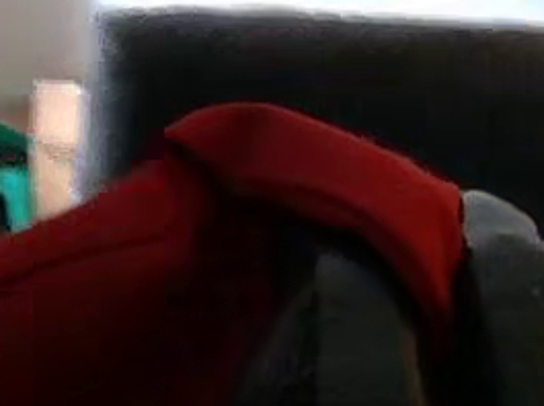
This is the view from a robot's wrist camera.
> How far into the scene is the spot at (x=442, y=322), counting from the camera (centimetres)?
7.0 centimetres or so.
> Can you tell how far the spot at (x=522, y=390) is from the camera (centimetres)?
6.0 centimetres or so.
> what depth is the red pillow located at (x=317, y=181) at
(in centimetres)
It's about 8.3 centimetres away.
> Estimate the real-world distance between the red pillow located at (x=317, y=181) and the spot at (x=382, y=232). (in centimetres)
That's roughly 1.1 centimetres.
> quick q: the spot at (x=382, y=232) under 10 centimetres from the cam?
yes
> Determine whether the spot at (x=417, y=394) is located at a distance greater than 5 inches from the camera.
no
